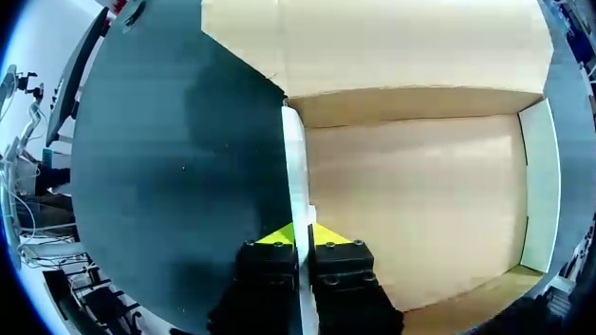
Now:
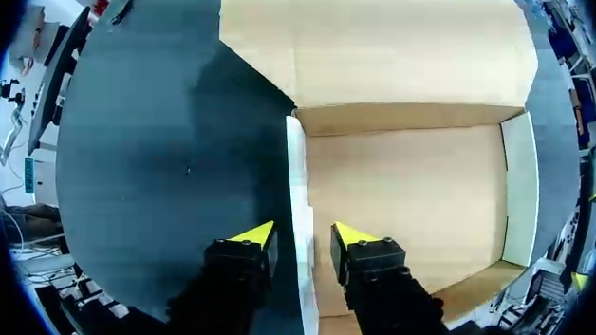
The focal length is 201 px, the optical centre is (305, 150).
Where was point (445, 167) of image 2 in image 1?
[459, 161]
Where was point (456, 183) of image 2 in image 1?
[472, 179]
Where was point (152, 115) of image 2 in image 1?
[156, 117]
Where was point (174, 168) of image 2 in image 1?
[176, 168]
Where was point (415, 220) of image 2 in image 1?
[425, 221]
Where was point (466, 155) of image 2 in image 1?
[482, 147]
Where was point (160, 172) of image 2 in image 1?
[164, 172]
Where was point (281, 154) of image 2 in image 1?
[278, 150]
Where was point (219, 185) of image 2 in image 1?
[218, 184]
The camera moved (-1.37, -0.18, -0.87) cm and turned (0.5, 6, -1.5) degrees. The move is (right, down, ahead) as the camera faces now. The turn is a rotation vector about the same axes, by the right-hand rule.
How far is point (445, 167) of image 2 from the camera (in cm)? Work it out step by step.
In image 1: (459, 161)
Lens distortion: too large to triangulate
Depth ≈ 11.9 cm
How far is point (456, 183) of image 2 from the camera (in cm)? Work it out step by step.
In image 1: (472, 179)
Lens distortion: too large to triangulate
Depth ≈ 11.7 cm
